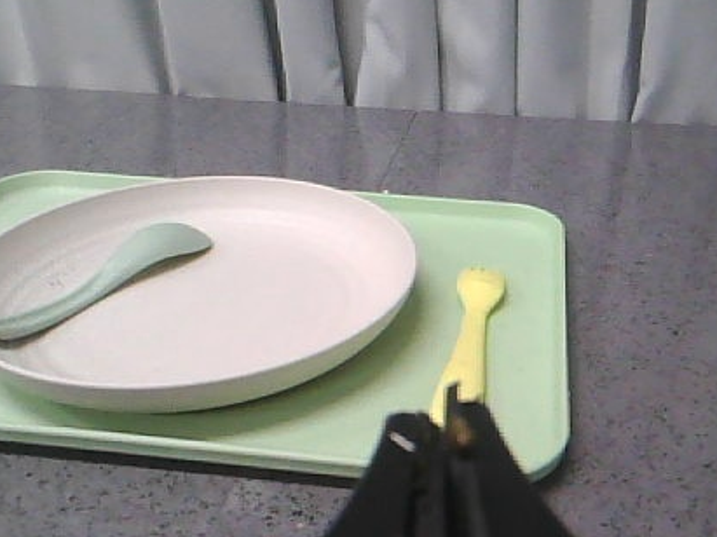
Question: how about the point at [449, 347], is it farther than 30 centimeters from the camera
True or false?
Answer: True

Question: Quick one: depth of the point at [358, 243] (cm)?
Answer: 49 centimeters

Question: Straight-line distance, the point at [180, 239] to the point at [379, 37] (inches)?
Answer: 14 inches

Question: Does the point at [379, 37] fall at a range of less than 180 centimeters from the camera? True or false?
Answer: True

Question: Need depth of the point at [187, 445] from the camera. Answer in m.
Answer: 0.34 meters

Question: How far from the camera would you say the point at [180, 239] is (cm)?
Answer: 49 centimeters

